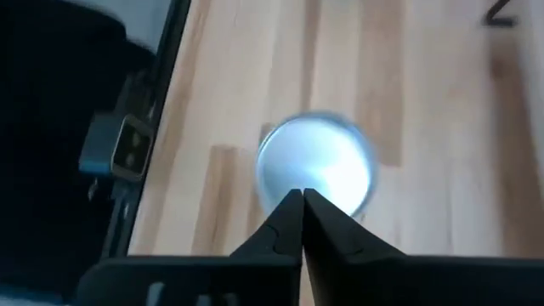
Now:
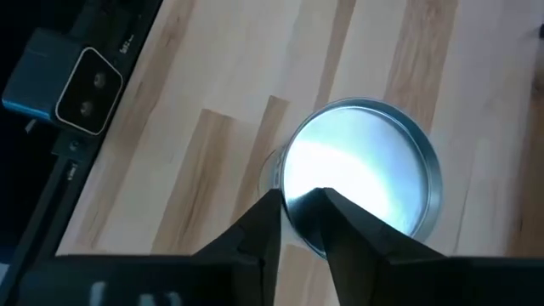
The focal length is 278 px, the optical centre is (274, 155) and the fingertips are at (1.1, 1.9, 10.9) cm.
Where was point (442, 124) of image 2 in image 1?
[412, 119]
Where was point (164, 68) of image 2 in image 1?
[180, 120]
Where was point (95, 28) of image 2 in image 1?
[130, 103]
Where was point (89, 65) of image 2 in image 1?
[129, 128]
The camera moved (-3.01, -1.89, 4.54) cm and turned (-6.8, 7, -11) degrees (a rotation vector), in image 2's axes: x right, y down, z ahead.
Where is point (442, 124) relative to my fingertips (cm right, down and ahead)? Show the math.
In image 1: (412, 119)
Lens distortion: small
Corrected for the turn = (412, 119) rotated by (6.8, -7, 11) degrees = (381, 111)
Parallax in x = 381 - 442 = -61 px
Pixels from centre = 381 - 274 = 107 px
Depth = (focal length * move right - pixels from centre * move ahead) / parallax = (278 * (-3.01) - 107 * 4.54) / (-61) = (-836.78 - 485.78) / (-61) = -1322.56 / (-61) = 21.7 cm
Right of the camera = (x - centre x) * depth / focal length = (442 - 274) * 21.7 / 278 = 13.1 cm
Down from the camera = (y - centre y) * depth / focal length = (124 - 155) * 21.7 / 278 = -2.4 cm
From the fingertips = (right, down, depth) - fingertips = (13.1, -2.4, 21.7) - (1.1, 1.9, 10.9) = (12.0, -4.3, 10.8) cm
Between the fingers? no
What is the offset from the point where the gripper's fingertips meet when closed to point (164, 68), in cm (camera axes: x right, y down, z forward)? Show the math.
In image 1: (180, 120)
Lens distortion: small
Corrected for the turn = (180, 120) rotated by (6.8, -7, 11) degrees = (150, 61)
Parallax in x = 150 - 164 = -14 px
Pixels from centre = 150 - 274 = -124 px
Depth = (focal length * move right - pixels from centre * move ahead) / parallax = (278 * (-3.01) - (-124) * 4.54) / (-14) = (-836.78 - (-562.96)) / (-14) = -273.82 / (-14) = 19.6 cm
Right of the camera = (x - centre x) * depth / focal length = (164 - 274) * 19.6 / 278 = -7.8 cm
Down from the camera = (y - centre y) * depth / focal length = (68 - 155) * 19.6 / 278 = -6.1 cm
From the fingertips = (right, down, depth) - fingertips = (-7.8, -6.1, 19.6) - (1.1, 1.9, 10.9) = (-8.9, -8.0, 8.7) cm
Between the fingers? no
